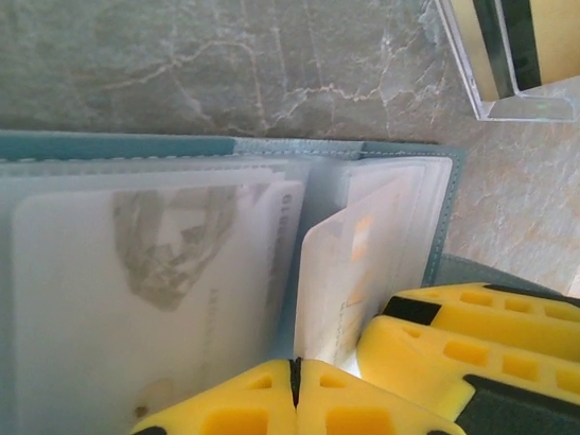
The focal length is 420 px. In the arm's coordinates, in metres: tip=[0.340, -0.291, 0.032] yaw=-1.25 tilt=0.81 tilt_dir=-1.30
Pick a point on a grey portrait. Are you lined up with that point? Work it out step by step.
Grey portrait: pixel (167, 248)
Where the gripper would land if it went straight down: (259, 355)
Gap right in the picture ≈ -0.019 m
Gap up in the picture ≈ 0.039 m
Picture right, in the arm's axes = (cos(yaw), sin(yaw)) = (cos(-1.25), sin(-1.25)) = (0.315, -0.949)
Picture up, in the arm's axes = (-sin(yaw), cos(yaw)) = (0.949, 0.315)
Move = gap right · picture right + gap up · picture up = -0.019 · (0.315, -0.949) + 0.039 · (0.949, 0.315) = (0.031, 0.030) m
Target = tip + move = (0.340, -0.291) + (0.031, 0.030) = (0.371, -0.261) m
Distance to move = √(0.031² + 0.030²) = 0.043 m
Lined up (within 0.02 m)? 0.043 ≥ 0.02, so no
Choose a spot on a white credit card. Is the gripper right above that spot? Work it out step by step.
White credit card: pixel (337, 280)
Where the gripper would land if it went straight down: (259, 355)
Gap right in the picture ≈ 0.021 m
Gap up in the picture ≈ 0.014 m
Picture right, in the arm's axes = (cos(yaw), sin(yaw)) = (cos(-1.25), sin(-1.25)) = (0.315, -0.949)
Picture up, in the arm's axes = (-sin(yaw), cos(yaw)) = (0.949, 0.315)
Move = gap right · picture right + gap up · picture up = 0.021 · (0.315, -0.949) + 0.014 · (0.949, 0.315) = (0.020, -0.016) m
Target = tip + move = (0.340, -0.291) + (0.020, -0.016) = (0.360, -0.307) m
Distance to move = √(0.020² + (-0.016)²) = 0.026 m
Lined up (within 0.02 m)? 0.026 ≥ 0.02, so no
